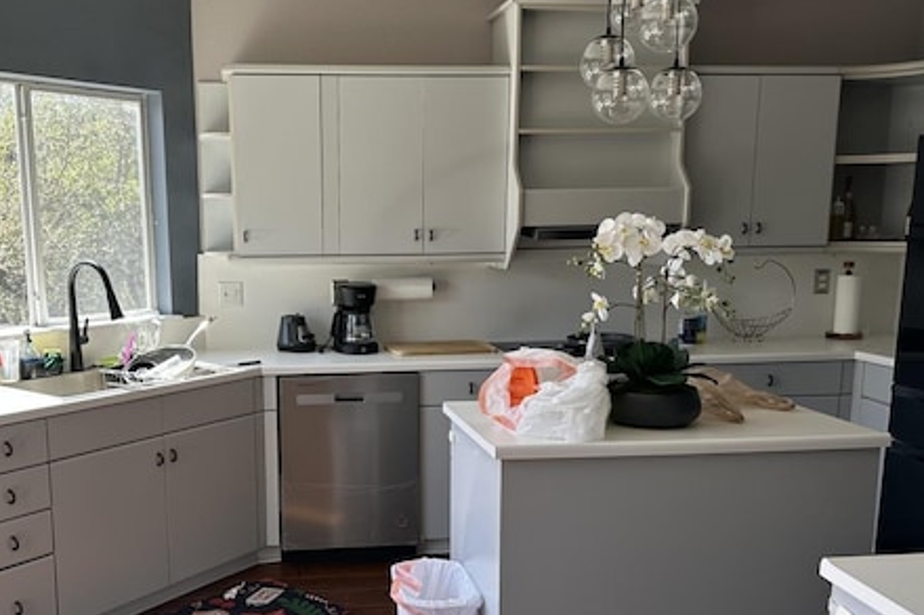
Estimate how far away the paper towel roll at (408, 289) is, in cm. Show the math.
Edges: (376, 290), (435, 288)
True span ≈ 26.5 cm
Span in the image = √((435 - 376)² + (290 - 288)²) = 59 px
Focal length ≈ 900 px
Distance from the camera = focal length · true span / span in the image = 900 · 26.5 / 59 = 404.2 cm
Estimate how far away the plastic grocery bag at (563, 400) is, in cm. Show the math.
Edges: (519, 409), (610, 409)
True span ≈ 23.3 cm
Span in the image = 610 - 519 = 91 px
Distance from the camera = focal length · true span / span in the image = 900 · 23.3 / 91 = 230.4 cm
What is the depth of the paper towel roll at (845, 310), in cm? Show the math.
Edges: (846, 273), (844, 339)
True span ≈ 30.8 cm
Span in the image = √((846 - 844)² + (339 - 273)²) = 66 px
Distance from the camera = focal length · true span / span in the image = 900 · 30.8 / 66 = 420.0 cm
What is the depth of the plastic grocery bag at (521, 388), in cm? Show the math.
Edges: (486, 416), (555, 350)
True span ≈ 26.4 cm
Span in the image = √((555 - 486)² + (416 - 350)²) = 95 px
Distance from the camera = focal length · true span / span in the image = 900 · 26.4 / 95 = 250.1 cm
